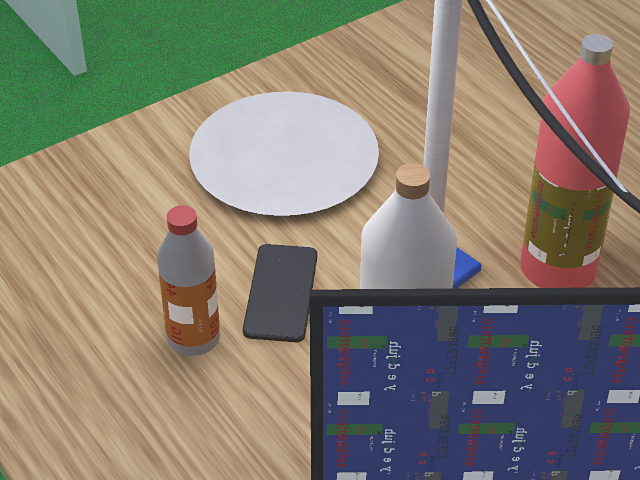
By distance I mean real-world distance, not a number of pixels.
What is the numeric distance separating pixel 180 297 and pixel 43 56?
192.0cm

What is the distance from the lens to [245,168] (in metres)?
1.669

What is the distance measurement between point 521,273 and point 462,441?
558 mm

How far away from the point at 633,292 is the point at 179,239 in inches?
22.54

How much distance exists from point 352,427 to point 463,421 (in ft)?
0.267

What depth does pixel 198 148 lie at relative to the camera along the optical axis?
5.507 ft

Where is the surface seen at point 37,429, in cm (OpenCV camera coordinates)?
(-28.8, 19.3, 138.9)

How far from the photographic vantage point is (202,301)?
140.6 centimetres

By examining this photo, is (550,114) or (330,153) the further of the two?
(330,153)

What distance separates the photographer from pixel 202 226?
160.2cm

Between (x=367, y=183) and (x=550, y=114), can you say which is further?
(x=367, y=183)

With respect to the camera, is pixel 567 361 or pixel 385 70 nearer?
pixel 567 361

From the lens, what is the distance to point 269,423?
4.575 feet

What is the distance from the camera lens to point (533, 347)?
0.940 m

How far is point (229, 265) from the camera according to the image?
1.556m

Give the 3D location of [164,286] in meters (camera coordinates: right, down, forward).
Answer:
(-0.159, 0.048, 1.398)

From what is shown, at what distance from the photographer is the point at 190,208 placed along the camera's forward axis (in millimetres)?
1362

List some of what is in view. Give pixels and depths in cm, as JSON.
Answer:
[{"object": "phone", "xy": [280, 293], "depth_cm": 151.3}]
